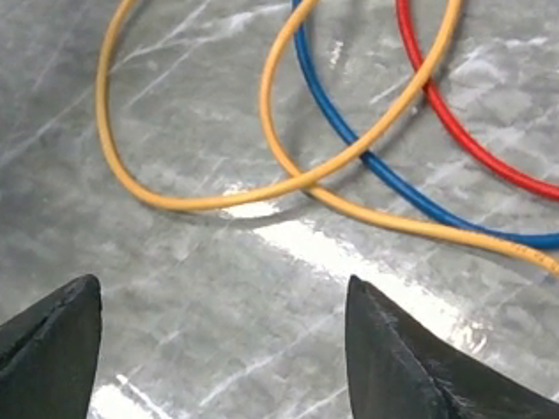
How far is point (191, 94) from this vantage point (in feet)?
1.271

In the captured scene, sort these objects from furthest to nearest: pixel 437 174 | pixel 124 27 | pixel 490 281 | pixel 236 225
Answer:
1. pixel 124 27
2. pixel 236 225
3. pixel 437 174
4. pixel 490 281

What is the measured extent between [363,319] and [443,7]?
27.4 cm

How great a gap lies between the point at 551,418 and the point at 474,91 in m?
0.278

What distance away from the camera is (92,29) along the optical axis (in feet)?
1.417

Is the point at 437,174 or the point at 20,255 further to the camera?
the point at 20,255

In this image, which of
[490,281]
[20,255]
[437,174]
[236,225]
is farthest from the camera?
[20,255]

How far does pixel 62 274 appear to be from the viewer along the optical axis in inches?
14.46

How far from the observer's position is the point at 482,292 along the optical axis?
299mm

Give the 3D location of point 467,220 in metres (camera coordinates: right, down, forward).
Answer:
(0.083, 0.005, 0.313)

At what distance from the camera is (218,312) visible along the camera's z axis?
0.332 metres

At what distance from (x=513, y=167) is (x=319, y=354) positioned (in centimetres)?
12.1

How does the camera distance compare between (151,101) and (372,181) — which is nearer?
(372,181)

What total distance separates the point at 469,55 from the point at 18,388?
29.8cm

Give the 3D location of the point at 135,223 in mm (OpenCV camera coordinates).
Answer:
(-77, 7, 366)

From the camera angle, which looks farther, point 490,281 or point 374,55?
point 374,55

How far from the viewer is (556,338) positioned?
0.283 meters

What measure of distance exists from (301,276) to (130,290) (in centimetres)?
9.0

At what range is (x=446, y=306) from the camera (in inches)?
11.85

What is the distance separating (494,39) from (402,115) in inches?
2.29

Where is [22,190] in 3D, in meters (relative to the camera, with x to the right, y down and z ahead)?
(-0.150, -0.011, 0.399)

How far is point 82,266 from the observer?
366mm

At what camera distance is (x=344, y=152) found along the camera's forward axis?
328 mm
